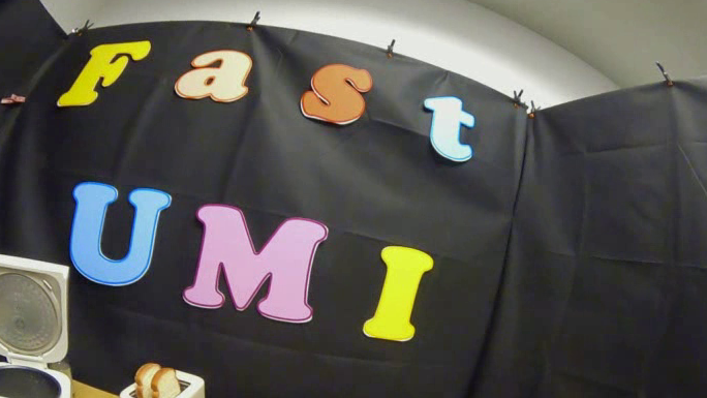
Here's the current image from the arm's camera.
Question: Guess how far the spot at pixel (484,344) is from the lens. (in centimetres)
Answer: 88 cm, roughly.

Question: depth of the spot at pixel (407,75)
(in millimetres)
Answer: Close to 1126 mm.

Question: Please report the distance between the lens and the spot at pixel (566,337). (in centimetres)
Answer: It's 67 cm away.

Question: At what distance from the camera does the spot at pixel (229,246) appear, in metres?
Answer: Around 0.83 m.

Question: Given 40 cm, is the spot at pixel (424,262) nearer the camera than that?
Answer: No.

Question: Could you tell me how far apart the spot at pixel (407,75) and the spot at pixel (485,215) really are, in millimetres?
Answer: 625 mm or so.

